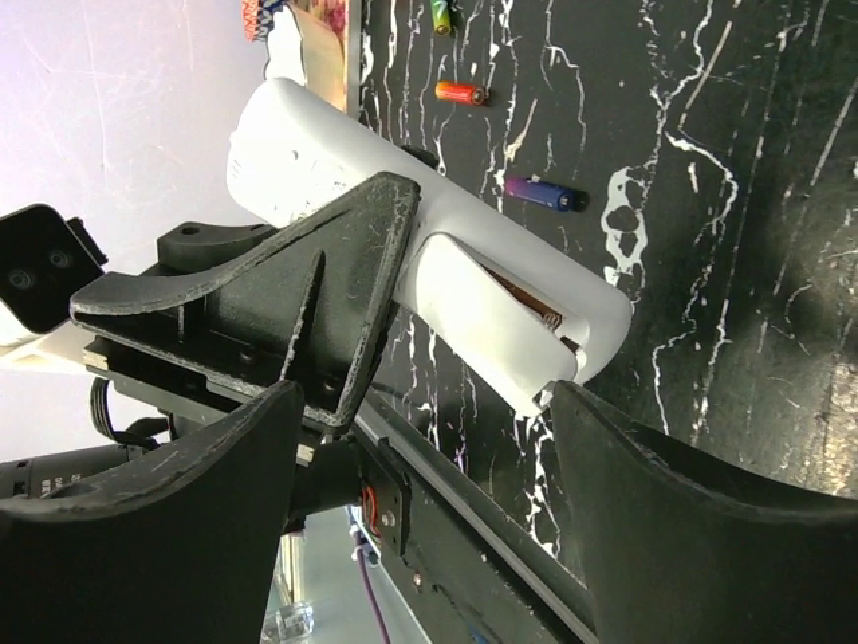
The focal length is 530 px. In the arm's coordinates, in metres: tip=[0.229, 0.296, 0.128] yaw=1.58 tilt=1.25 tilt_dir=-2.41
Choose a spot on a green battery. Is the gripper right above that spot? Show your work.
Green battery: at (439, 23)
Going straight down, the gripper lands at: (513, 386)
Gap right in the image ≈ -0.164 m
Gap up in the image ≈ 0.192 m
Image right, in the arm's axes = (cos(yaw), sin(yaw)) = (cos(1.58), sin(1.58)) = (-0.009, 1.000)
Image up, in the arm's axes = (-sin(yaw), cos(yaw)) = (-1.000, -0.009)
Move = gap right × image right + gap up × image up = -0.164 × (-0.009, 1.000) + 0.192 × (-1.000, -0.009) = (-0.191, -0.166) m
Target = tip + move = (0.229, 0.296) + (-0.191, -0.166) = (0.038, 0.130) m
Distance to move = √((-0.191)² + (-0.166)²) = 0.253 m
Lined up (within 0.02 m)? 0.253 ≥ 0.02, so no
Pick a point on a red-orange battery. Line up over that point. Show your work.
Red-orange battery: at (472, 94)
Going straight down, the gripper lands at: (513, 386)
Gap right in the image ≈ -0.132 m
Gap up in the image ≈ 0.139 m
Image right, in the arm's axes = (cos(yaw), sin(yaw)) = (cos(1.58), sin(1.58)) = (-0.009, 1.000)
Image up, in the arm's axes = (-sin(yaw), cos(yaw)) = (-1.000, -0.009)
Move = gap right × image right + gap up × image up = -0.132 × (-0.009, 1.000) + 0.139 × (-1.000, -0.009) = (-0.138, -0.133) m
Target = tip + move = (0.229, 0.296) + (-0.138, -0.133) = (0.091, 0.163) m
Distance to move = √((-0.138)² + (-0.133)²) = 0.192 m
Lined up before moving (within 0.02 m)? 0.192 ≥ 0.02, so no
